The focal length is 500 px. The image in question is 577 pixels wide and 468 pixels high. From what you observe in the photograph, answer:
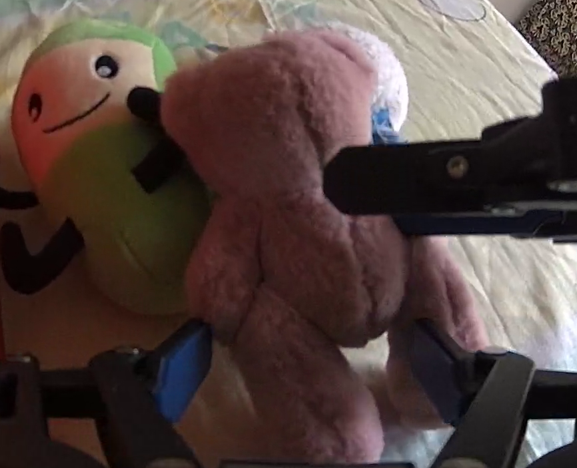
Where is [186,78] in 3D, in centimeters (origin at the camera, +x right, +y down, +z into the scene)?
(-3.2, -4.8, 14.8)

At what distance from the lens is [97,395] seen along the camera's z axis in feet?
0.290

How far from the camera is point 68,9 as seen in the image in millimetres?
299

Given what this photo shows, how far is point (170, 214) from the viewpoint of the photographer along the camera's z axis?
6.40 inches

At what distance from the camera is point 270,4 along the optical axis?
12.76 inches

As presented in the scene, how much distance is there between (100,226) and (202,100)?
5.5cm

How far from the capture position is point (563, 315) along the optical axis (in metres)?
0.220

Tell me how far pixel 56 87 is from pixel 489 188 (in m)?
0.156

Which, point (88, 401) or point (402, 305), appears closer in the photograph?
point (88, 401)

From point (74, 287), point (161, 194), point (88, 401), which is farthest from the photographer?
point (74, 287)

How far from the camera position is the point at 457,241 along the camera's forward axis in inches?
9.28

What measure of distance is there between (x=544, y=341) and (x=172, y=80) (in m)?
0.198

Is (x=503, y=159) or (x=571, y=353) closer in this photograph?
(x=503, y=159)

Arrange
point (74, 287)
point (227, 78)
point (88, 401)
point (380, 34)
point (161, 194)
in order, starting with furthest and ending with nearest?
point (380, 34)
point (74, 287)
point (161, 194)
point (227, 78)
point (88, 401)

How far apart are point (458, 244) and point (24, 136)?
20.3cm

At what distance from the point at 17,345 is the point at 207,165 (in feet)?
0.371

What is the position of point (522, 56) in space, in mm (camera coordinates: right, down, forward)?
(184, -140, 343)

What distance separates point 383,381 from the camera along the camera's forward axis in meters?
0.194

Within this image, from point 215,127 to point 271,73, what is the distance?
0.075 ft

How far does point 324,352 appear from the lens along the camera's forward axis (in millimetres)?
141

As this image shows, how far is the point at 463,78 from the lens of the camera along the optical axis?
12.27 inches

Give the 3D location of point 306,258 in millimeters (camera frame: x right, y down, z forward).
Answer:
(5, 7, 140)
